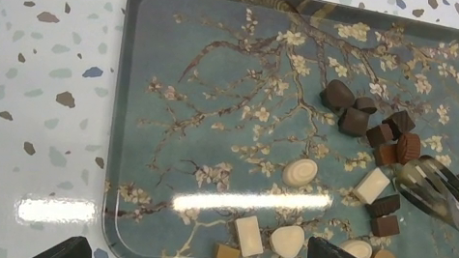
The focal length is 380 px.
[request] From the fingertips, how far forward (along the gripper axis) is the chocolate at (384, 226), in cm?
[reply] About 14.1 cm.
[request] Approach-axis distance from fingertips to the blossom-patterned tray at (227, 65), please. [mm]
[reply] Roughly 279 mm ahead of the tips.
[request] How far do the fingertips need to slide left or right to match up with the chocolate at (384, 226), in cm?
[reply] Maybe 18.1 cm right.
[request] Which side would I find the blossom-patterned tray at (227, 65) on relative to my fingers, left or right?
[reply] The blossom-patterned tray at (227, 65)? right.
